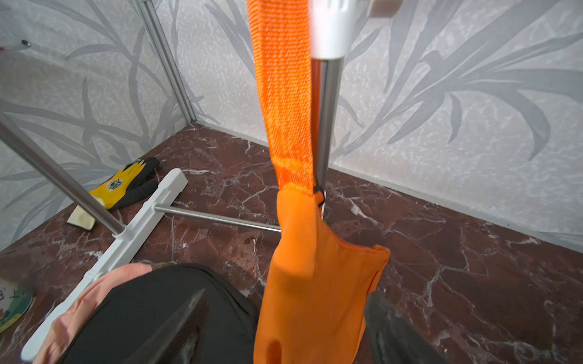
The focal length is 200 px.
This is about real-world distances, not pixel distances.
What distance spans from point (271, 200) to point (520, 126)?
0.493m

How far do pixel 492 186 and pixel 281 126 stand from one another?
21.60 inches

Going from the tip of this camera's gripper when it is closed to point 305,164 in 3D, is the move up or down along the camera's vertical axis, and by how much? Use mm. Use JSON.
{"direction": "up", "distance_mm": 61}

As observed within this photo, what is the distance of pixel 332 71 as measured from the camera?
112 millimetres

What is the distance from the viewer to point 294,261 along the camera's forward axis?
133 millimetres

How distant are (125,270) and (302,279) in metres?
0.340

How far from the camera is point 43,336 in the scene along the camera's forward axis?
31.1 cm

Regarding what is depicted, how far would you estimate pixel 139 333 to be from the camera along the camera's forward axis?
294 mm

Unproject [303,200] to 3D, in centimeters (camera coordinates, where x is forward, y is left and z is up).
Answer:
(13.1, -1.2, -1.0)

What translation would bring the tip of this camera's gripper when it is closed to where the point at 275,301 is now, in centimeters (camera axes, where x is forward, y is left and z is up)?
(4.3, 0.7, -2.4)

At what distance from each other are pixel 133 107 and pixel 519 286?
1032 mm

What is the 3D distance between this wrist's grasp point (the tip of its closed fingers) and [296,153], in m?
0.071

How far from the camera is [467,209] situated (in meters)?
0.466

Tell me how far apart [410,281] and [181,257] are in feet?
1.478

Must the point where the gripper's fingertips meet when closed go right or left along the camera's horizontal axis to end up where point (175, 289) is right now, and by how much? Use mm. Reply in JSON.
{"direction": "left", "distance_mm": 174}

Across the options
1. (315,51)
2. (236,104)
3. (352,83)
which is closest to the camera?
(315,51)

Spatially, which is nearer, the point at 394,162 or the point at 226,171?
the point at 394,162

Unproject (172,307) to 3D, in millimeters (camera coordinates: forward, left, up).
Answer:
(314, 173, -178)

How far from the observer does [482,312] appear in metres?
0.335

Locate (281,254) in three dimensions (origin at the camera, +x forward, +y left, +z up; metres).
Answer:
(0.134, 0.002, -0.044)

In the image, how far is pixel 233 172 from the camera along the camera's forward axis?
1.943 feet

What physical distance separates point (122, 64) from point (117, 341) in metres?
0.670

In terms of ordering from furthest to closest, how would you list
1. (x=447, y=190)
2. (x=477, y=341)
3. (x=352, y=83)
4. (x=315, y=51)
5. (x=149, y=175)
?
(x=149, y=175) → (x=447, y=190) → (x=352, y=83) → (x=477, y=341) → (x=315, y=51)

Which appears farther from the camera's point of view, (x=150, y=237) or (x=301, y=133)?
(x=150, y=237)

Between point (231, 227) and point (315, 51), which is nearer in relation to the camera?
point (315, 51)

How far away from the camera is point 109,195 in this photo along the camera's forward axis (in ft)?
1.701

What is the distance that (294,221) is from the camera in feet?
0.431
